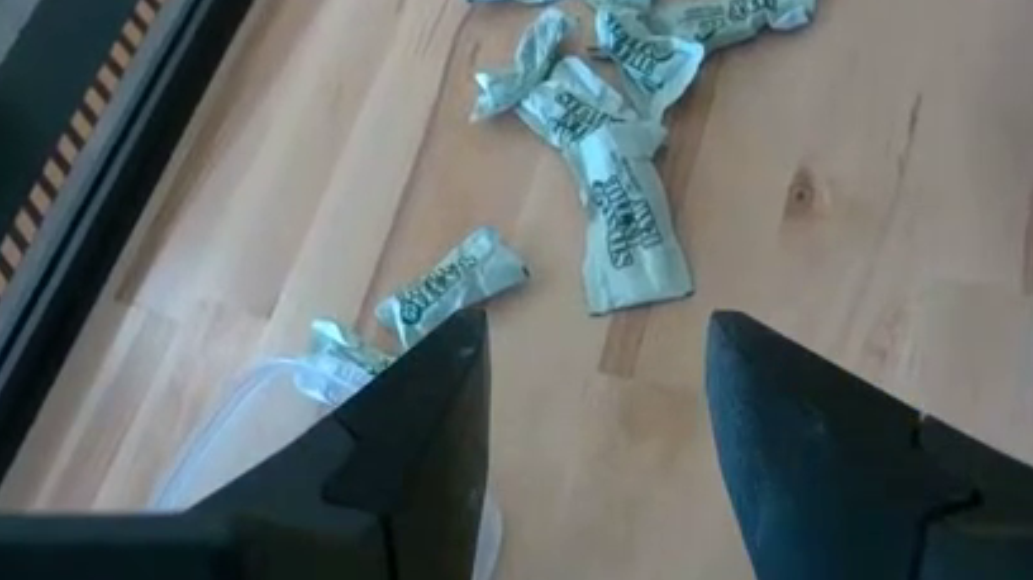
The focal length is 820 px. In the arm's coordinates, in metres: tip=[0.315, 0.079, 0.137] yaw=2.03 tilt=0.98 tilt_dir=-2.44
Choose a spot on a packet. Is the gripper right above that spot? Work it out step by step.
Packet: at (482, 269)
Spot straight below the gripper: (745, 541)
Error right in the picture ≈ -0.070 m
Error up in the picture ≈ 0.086 m
Picture right, in the arm's axes = (cos(yaw), sin(yaw)) = (cos(2.03), sin(2.03)) = (-0.443, 0.896)
Picture up, in the arm's axes = (-sin(yaw), cos(yaw)) = (-0.896, -0.443)
Move = error right * picture right + error up * picture up = -0.070 * (-0.443, 0.896) + 0.086 * (-0.896, -0.443) = (-0.046, -0.101) m
New position = tip + move = (0.315, 0.079) + (-0.046, -0.101) = (0.269, -0.022) m
Distance to move = sqrt((-0.046)^2 + (-0.101)^2) = 0.111 m
Lined up (within 0.02 m)? 0.111 >= 0.02, so no
